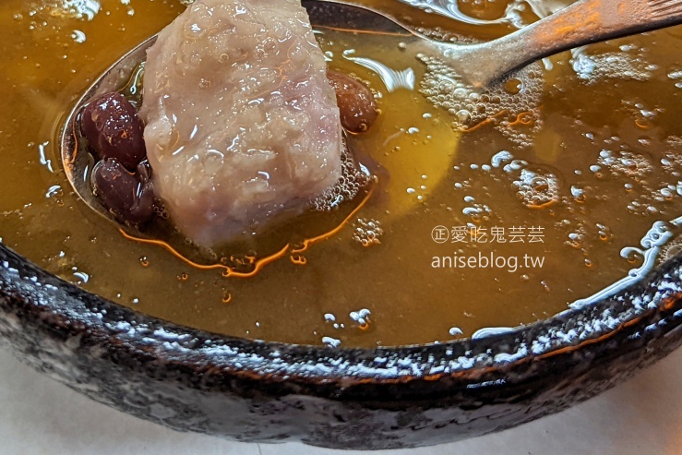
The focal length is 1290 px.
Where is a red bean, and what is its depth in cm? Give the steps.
Position in the image: (114, 129)
Opposite edges: (94, 98), (137, 166)
Size in the image = √((137 - 94)² + (166 - 98)²) = 80 px
Actual size ≈ 1.1 cm
Depth = focal length · actual size / size in the image = 1290 · 1.1 / 80 = 17.7 cm
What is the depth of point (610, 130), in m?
0.186
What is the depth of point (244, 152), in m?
0.169
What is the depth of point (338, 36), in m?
0.198
